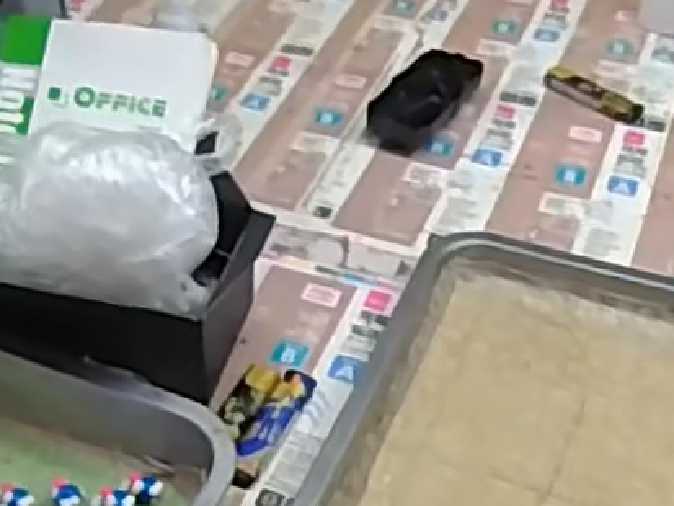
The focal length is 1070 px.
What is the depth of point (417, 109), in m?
0.753
